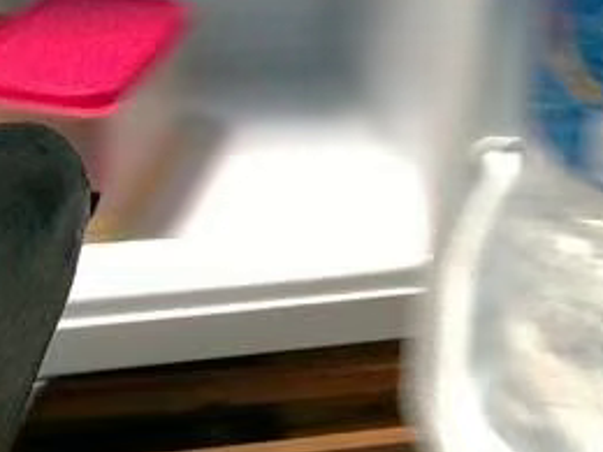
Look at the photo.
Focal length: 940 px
Looking at pixel 163,251 and pixel 10,149, what sits nearer the lens is pixel 10,149.
Pixel 137,40 has a depth from the camera of 34.4 cm.
The camera is separated from pixel 420,226 by 35.6 cm.
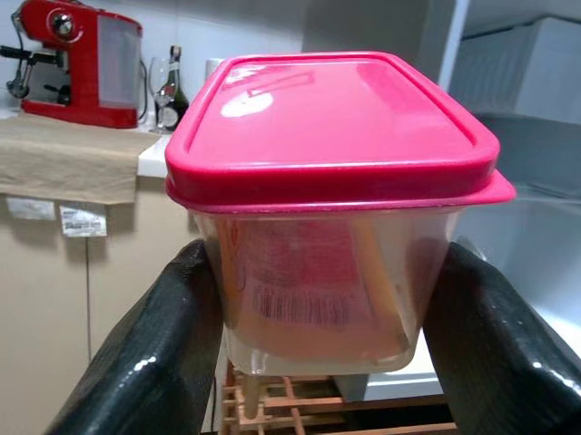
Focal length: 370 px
Looking at pixel 66,202 and pixel 277,245, what sits nearer the lens is pixel 277,245.
Pixel 44,70 has a depth from the camera of 101.3 cm.
The camera is separated from pixel 369,88 by 10.1 cm.
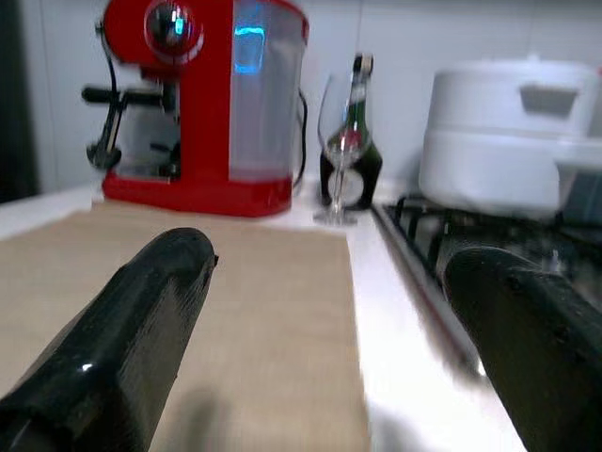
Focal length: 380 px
Looking at pixel 182,47 and pixel 521,402, what sits nearer the lens is pixel 521,402.
Pixel 566,183 has a depth from the camera of 43.6 cm.
The camera is separated from pixel 42,248 by 33.4 cm.
